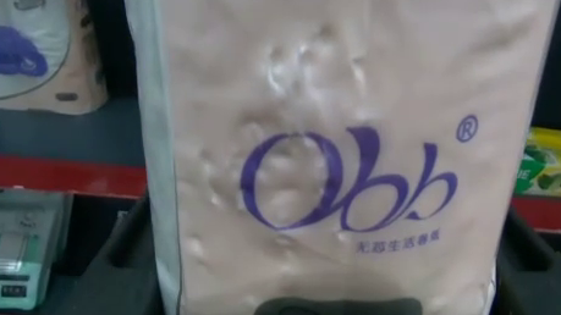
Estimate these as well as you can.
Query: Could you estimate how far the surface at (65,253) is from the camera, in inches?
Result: 34.2 inches.
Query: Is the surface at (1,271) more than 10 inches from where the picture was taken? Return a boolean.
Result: True
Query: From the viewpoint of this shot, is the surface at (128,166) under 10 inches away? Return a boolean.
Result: False
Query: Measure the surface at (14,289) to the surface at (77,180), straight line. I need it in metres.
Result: 0.442 metres.
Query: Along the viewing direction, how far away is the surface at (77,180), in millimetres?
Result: 470 millimetres.
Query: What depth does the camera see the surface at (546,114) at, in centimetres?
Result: 59.6 centimetres.
